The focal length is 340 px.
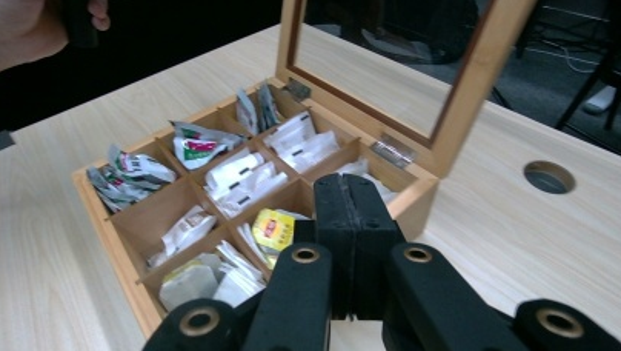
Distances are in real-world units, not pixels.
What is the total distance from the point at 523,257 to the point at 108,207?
1.195 feet

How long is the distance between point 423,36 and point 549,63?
1816mm

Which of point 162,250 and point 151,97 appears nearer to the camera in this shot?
point 162,250

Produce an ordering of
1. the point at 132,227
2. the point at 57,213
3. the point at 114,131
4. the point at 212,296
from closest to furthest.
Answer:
the point at 212,296
the point at 132,227
the point at 57,213
the point at 114,131

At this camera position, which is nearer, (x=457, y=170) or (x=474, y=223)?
(x=474, y=223)

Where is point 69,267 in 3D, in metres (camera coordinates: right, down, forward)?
(-0.232, 0.088, 0.320)

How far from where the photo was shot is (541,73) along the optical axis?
1.591 metres

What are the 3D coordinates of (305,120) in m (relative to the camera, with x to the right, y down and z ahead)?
(-0.005, -0.055, 0.339)

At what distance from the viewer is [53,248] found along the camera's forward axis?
1.103ft

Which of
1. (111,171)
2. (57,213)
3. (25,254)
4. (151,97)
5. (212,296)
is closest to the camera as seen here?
(212,296)

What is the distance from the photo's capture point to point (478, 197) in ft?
1.129

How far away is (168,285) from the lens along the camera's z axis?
22.9 centimetres

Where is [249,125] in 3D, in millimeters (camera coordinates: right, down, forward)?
(-60, -49, 330)

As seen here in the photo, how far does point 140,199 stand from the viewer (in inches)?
10.68

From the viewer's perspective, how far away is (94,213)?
0.266 m

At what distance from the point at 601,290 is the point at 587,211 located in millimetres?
85

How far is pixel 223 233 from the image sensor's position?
0.811 ft

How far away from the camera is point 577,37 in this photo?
177.1 cm

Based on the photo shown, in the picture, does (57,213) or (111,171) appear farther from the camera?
(57,213)

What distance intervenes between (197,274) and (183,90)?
37.3 cm

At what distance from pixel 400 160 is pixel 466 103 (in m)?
0.071

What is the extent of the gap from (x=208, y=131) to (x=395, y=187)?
0.594 ft

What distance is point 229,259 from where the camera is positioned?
23.9 cm
